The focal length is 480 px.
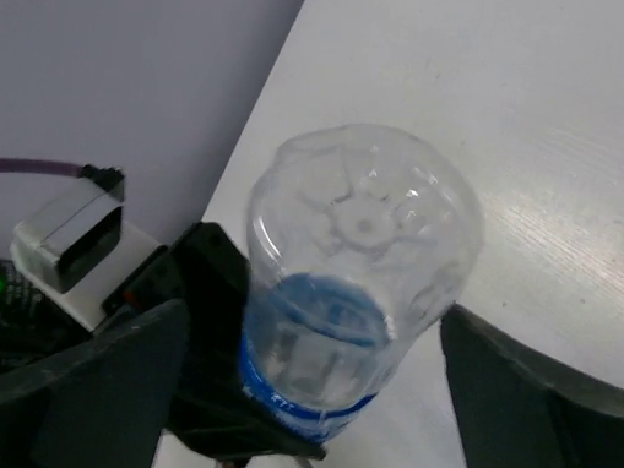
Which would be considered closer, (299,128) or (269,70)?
(299,128)

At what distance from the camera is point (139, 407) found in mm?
116

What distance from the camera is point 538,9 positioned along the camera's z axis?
0.44 meters

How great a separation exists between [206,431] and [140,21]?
0.59 meters

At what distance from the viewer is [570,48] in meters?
0.41

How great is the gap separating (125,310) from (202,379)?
53mm

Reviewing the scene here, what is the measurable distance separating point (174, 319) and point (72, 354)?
0.138 ft

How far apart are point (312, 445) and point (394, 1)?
52.7cm

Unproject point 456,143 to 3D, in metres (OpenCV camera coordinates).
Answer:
(0.145, -0.090, 0.480)

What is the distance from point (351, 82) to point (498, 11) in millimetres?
193

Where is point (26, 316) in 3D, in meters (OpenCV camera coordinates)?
(-0.158, 0.046, 0.269)

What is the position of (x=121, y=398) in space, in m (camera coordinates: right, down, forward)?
(-0.042, 0.037, 0.107)

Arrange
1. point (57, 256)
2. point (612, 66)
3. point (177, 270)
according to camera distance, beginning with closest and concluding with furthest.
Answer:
point (57, 256), point (177, 270), point (612, 66)

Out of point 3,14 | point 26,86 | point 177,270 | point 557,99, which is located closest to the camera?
point 177,270

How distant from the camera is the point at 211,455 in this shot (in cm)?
26.9

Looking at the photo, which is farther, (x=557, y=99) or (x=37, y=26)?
(x=37, y=26)

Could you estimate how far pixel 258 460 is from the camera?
0.60 metres

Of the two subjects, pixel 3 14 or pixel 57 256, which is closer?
pixel 57 256

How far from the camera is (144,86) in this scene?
703 millimetres

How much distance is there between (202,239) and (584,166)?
12.31 inches

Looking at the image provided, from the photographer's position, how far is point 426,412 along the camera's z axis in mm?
447

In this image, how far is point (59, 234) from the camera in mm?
210

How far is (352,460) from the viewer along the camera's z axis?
49.8cm
